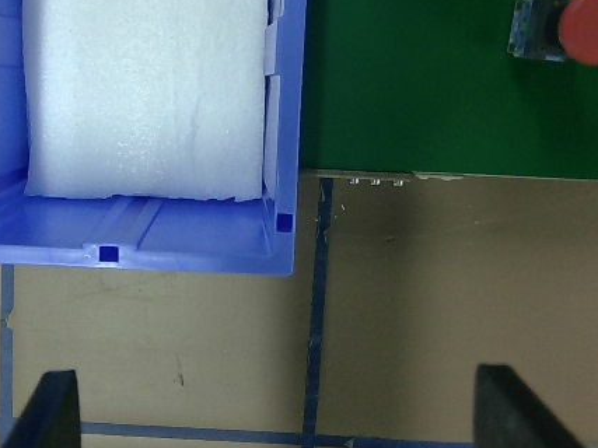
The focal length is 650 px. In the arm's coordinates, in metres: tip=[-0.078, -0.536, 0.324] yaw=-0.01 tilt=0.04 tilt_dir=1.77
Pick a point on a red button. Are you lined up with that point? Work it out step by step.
Red button: pixel (595, 24)
Spot straight below the gripper: (245, 201)
Error right in the image ~ 0.171 m
Error up in the image ~ 0.104 m
Image right, in the arm's axes = (cos(yaw), sin(yaw)) = (cos(-0.01), sin(-0.01)) = (1.000, -0.010)
Image up, in the arm's axes = (-sin(yaw), cos(yaw)) = (0.010, 1.000)
Move = error right * image right + error up * image up = 0.171 * (1.000, -0.010) + 0.104 * (0.010, 1.000) = (0.172, 0.102) m
New position = tip + move = (-0.078, -0.536) + (0.172, 0.102) = (0.094, -0.434) m
Length of the move = sqrt(0.172**2 + 0.102**2) = 0.200 m
Lined up (within 0.02 m)? 0.200 >= 0.02, so no
